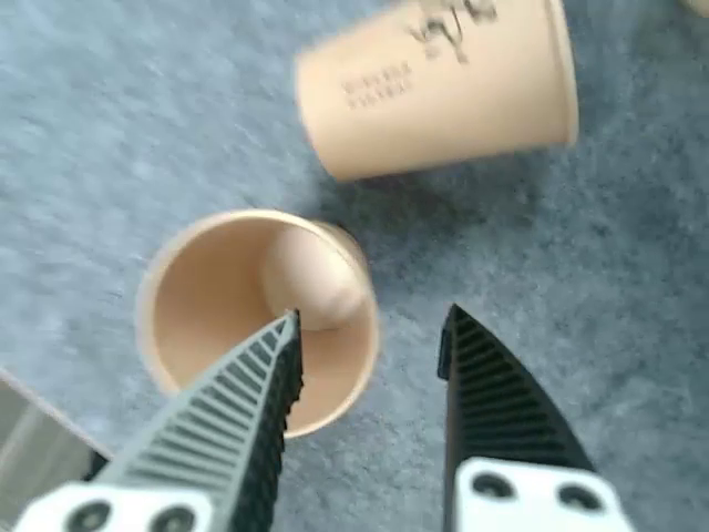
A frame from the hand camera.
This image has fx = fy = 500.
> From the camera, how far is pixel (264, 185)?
23.2 centimeters from the camera.
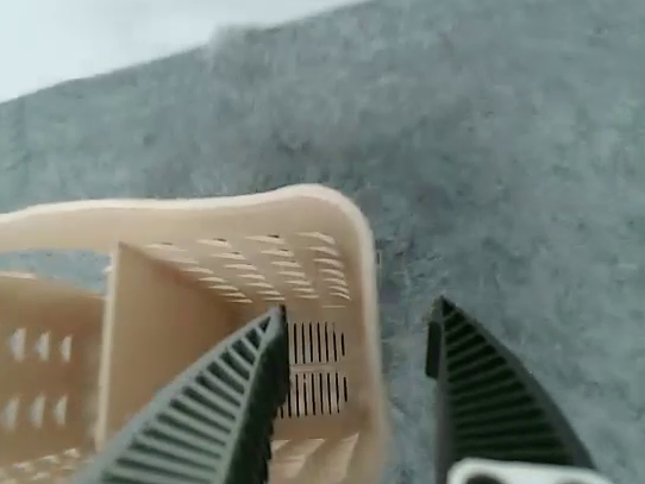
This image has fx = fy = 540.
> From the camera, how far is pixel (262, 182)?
32.2 centimeters from the camera.
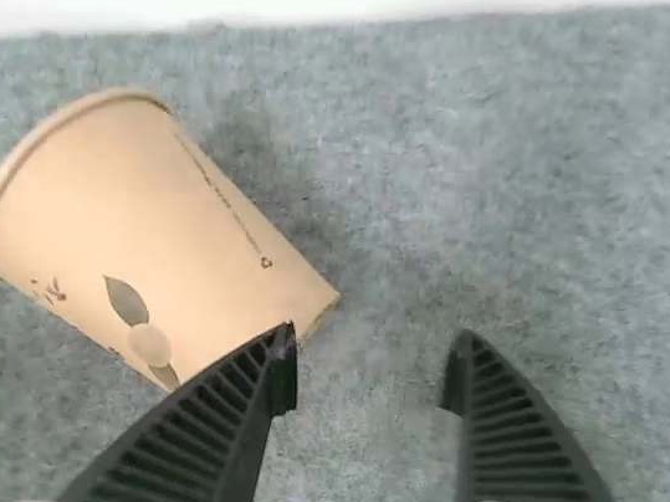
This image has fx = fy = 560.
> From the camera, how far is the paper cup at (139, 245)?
14.7 centimeters from the camera.
